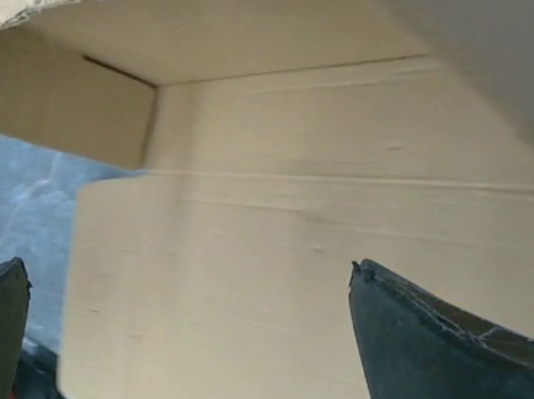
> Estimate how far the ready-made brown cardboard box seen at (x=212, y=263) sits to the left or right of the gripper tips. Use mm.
Right 13 mm
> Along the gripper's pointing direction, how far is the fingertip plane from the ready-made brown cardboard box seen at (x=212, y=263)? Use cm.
10.6 cm
